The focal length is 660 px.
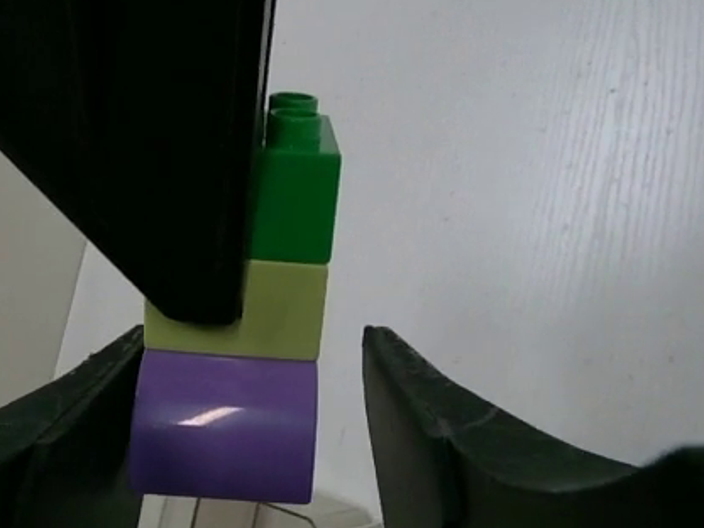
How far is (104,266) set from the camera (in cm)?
51.7

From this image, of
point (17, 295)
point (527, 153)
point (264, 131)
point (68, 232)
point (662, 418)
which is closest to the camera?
point (264, 131)

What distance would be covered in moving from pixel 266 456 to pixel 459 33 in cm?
35.4

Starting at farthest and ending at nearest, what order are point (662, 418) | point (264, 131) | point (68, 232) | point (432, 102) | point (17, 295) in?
point (68, 232) → point (17, 295) → point (432, 102) → point (662, 418) → point (264, 131)

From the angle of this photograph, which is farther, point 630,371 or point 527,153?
point 527,153

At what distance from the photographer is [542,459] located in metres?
0.076

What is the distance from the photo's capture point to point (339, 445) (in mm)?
386

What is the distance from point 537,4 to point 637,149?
108 millimetres

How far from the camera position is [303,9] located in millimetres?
474

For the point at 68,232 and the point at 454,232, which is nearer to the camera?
the point at 454,232

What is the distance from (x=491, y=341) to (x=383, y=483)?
23.8 centimetres

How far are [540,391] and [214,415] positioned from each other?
26.4 cm

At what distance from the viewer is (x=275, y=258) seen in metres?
0.110

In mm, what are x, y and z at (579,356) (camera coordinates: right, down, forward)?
(111, 46, 338)

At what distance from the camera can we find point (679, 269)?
327 mm

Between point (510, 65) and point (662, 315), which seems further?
point (510, 65)

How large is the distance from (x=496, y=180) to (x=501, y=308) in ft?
0.237

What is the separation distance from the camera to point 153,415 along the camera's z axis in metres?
0.109

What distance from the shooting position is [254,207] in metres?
0.105

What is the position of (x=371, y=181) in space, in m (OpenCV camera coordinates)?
(0.011, -0.051, 0.415)

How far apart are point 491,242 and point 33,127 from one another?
0.310 metres

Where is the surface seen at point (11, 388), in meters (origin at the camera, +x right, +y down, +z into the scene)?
(-0.261, 0.095, 0.481)

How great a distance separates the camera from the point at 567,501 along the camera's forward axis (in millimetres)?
44
